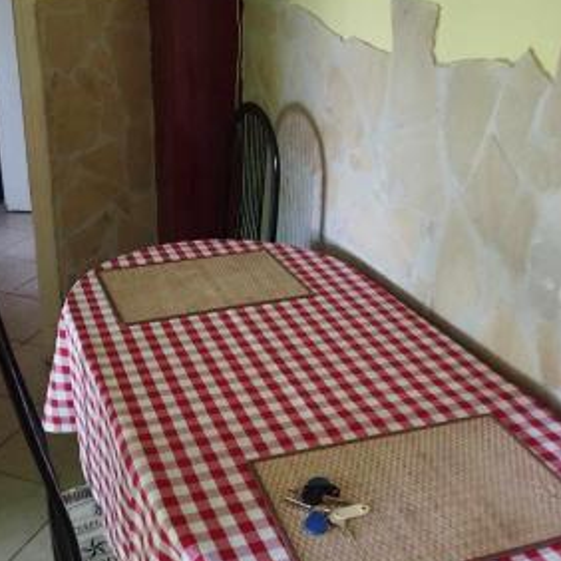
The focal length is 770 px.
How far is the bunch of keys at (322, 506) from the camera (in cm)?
91.9
